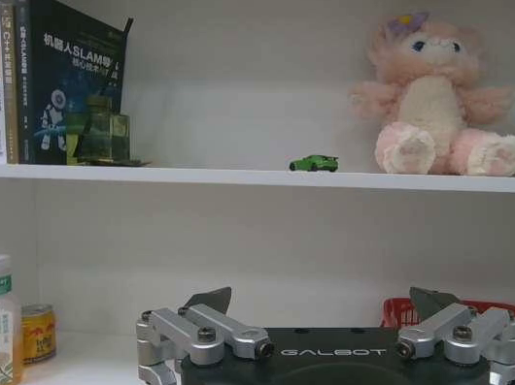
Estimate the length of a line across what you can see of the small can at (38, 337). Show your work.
True size ≈ 9.6 cm
Edges: (37, 304), (40, 360)
Size in the image = √((40 − 37)² + (360 − 304)²) = 56 px
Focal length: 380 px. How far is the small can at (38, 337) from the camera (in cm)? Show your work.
Distance = focal length × true size / size in the image = 380 × 9.6 / 56 = 65.1 cm
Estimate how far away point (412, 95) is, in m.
0.59
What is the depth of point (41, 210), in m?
0.78
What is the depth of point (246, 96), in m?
0.72
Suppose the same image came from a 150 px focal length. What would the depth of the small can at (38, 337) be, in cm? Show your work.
Distance = focal length × true size / size in the image = 150 × 9.6 / 56 = 25.7 cm
